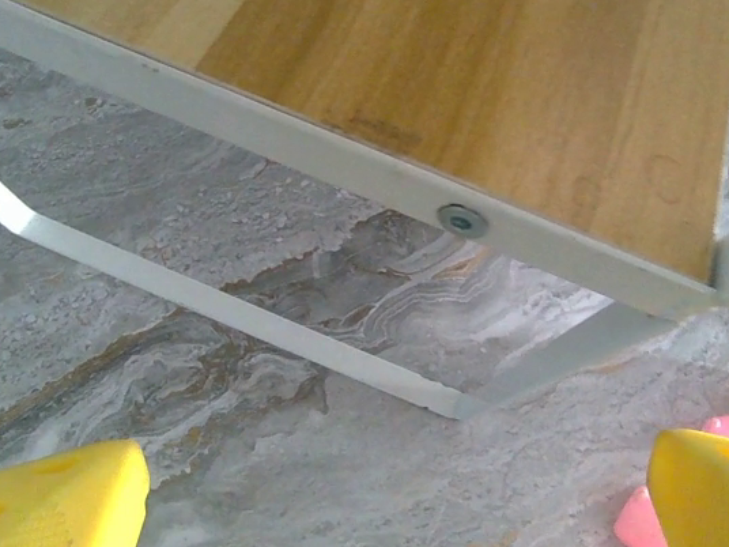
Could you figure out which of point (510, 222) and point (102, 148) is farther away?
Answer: Point (102, 148).
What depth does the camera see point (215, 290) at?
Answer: About 9.1in.
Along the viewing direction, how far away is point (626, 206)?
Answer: About 3.0in.
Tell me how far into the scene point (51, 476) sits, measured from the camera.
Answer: About 3.1in.
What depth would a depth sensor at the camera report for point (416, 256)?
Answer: About 9.7in.
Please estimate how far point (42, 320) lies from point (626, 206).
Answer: About 8.8in.
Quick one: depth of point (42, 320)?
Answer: About 8.6in.
